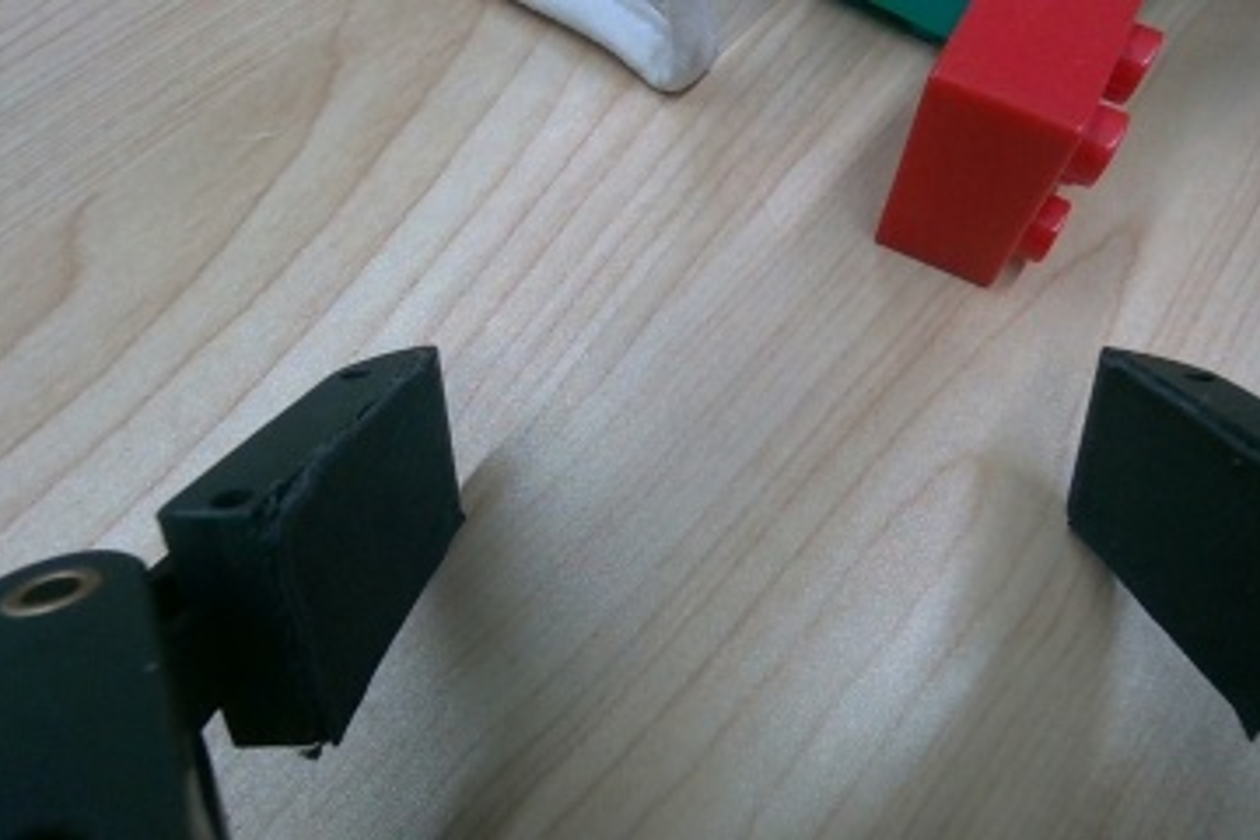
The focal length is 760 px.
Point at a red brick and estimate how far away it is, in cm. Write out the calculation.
Position in the image: (1006, 145)
Endpoints: (925, 93), (1102, 160)
Apparent size = sqrt((1102 - 925)**2 + (160 - 93)**2) = 189 px
Real size ~ 2.4 cm
Distance = focal length * real size / apparent size = 760 * 2.4 / 189 = 9.7 cm
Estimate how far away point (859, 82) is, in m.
0.130
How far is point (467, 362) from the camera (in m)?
0.108
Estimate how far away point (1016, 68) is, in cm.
8.9
